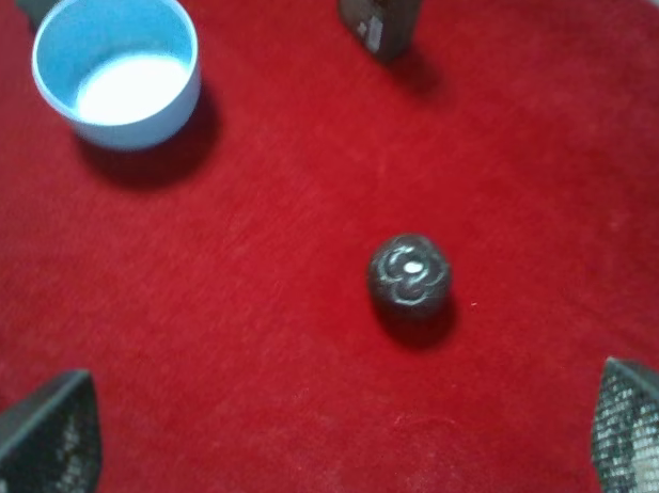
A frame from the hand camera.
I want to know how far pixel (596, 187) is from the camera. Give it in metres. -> The depth is 0.502 m.
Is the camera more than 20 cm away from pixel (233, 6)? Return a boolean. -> true
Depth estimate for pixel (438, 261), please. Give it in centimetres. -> It's about 42.5 cm away.
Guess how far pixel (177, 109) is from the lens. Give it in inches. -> Maybe 18.3 in.
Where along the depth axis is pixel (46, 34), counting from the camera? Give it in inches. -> I'd say 18.2 in.
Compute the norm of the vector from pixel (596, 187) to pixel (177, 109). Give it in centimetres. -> Roughly 31.8 cm.
